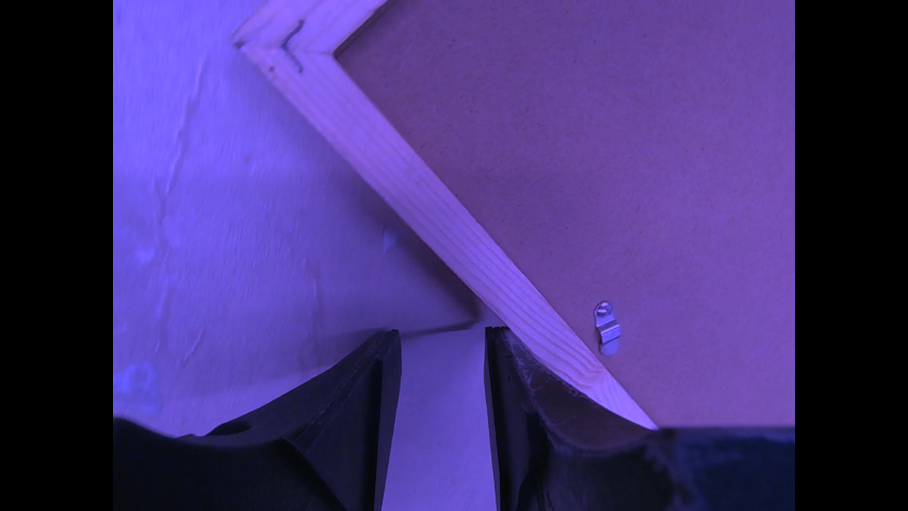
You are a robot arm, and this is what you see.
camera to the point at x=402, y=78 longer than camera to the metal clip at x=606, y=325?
no
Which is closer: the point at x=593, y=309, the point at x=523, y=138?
point at x=523, y=138
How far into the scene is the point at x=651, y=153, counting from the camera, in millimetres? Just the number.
150
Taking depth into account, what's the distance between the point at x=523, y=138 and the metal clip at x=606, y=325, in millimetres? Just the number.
79
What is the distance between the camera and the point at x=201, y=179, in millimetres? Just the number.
119
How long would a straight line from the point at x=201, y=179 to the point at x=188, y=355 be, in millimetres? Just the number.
53
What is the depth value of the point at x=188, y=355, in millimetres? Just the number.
135
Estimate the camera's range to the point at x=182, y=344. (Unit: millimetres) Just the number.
133
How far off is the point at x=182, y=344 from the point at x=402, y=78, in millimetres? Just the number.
98
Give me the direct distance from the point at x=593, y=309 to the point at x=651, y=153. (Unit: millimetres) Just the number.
58
